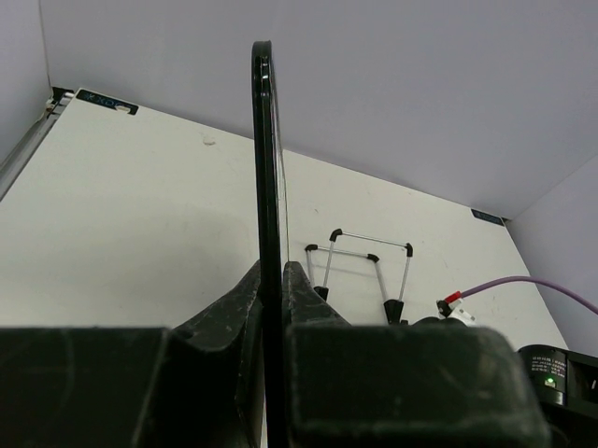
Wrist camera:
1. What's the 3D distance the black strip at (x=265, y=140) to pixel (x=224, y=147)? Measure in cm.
68.7
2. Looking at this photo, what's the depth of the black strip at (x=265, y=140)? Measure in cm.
11.6
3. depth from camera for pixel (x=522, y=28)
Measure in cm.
65.4
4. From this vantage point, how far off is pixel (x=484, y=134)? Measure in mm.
832
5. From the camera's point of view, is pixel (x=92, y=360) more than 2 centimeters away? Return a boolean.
true
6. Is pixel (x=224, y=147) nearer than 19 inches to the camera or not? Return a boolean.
false
